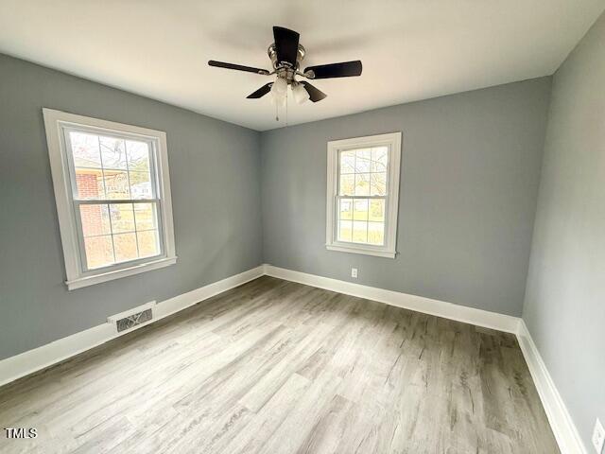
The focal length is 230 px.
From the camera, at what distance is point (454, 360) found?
78.5 inches

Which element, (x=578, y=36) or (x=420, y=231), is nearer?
(x=578, y=36)

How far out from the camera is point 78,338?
6.88 ft

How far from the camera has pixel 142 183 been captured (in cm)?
253

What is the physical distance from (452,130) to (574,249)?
154 cm

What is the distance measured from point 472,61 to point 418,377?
2.53 metres

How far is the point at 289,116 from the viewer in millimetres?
3127

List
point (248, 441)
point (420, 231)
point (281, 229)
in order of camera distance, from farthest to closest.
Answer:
point (281, 229) → point (420, 231) → point (248, 441)

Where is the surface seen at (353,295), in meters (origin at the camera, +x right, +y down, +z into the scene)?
(0.72, 0.98, 3.28)

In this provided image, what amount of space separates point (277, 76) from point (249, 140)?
7.22 feet

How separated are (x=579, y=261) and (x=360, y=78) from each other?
204cm

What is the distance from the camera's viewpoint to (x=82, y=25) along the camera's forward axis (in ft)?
4.62

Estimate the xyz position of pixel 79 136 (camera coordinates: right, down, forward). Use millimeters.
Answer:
(-2015, -817, 2084)

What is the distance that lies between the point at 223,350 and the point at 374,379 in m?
1.34

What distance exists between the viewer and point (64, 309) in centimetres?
202

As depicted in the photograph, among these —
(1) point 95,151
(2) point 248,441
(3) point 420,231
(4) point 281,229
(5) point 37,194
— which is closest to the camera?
(2) point 248,441

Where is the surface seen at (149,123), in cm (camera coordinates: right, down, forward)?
(-166, -113, 251)

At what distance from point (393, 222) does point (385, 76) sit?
62.2 inches

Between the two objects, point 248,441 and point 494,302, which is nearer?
point 248,441

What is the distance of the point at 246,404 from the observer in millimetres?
1581

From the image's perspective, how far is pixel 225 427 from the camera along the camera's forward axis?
1.42 meters

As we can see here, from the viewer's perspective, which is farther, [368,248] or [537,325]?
[368,248]

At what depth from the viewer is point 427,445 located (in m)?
1.32
